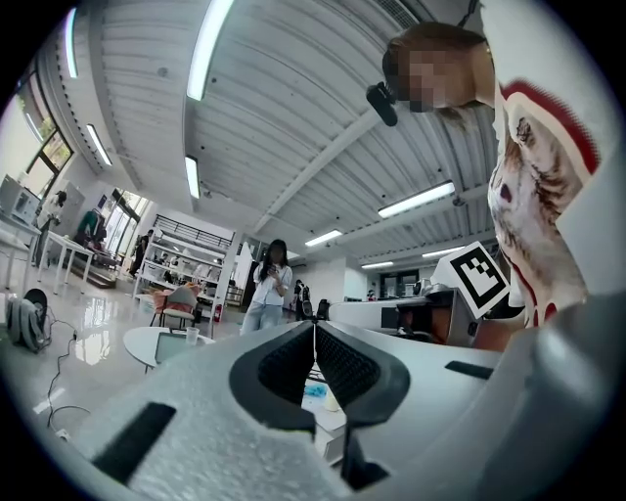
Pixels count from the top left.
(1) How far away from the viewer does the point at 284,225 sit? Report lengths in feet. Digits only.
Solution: 13.5
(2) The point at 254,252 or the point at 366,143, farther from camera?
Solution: point at 254,252
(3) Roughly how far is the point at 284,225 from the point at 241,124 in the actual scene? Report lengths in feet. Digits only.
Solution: 9.1
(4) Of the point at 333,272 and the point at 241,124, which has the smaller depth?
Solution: point at 241,124
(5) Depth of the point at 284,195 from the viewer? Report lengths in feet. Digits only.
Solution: 8.9
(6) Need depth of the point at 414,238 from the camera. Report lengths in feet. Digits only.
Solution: 12.1
